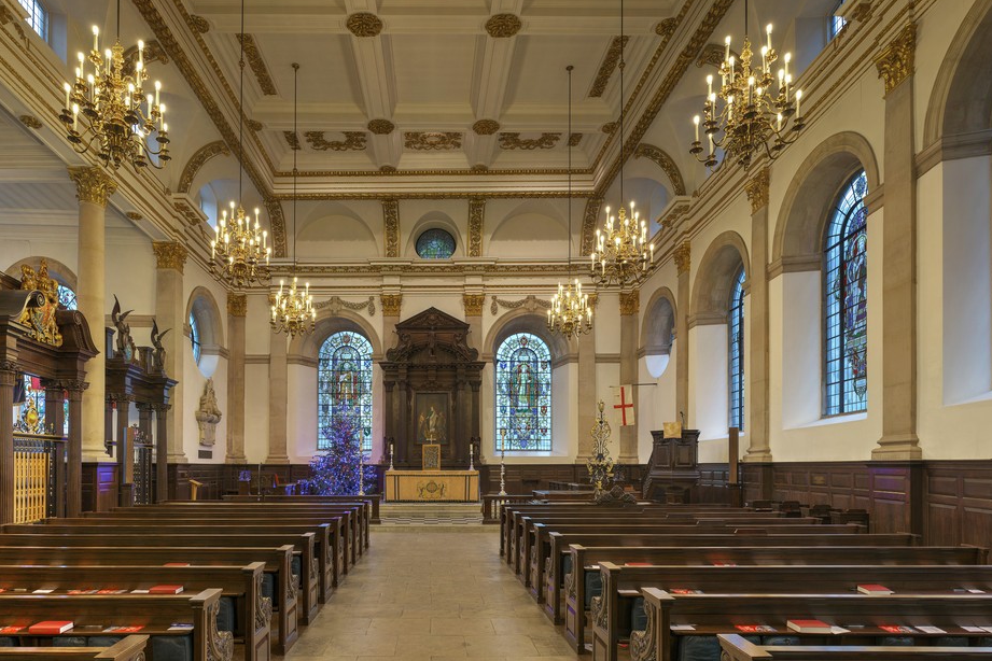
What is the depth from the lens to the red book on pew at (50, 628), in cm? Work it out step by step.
Opposite edges: (28, 627), (73, 627)
Actual span across the view ≈ 22.8 cm
Apparent span = 73 − 28 = 45 px
Focal length ≈ 890 px
Distance = focal length × actual span / apparent span = 890 × 22.8 / 45 = 450.9 cm
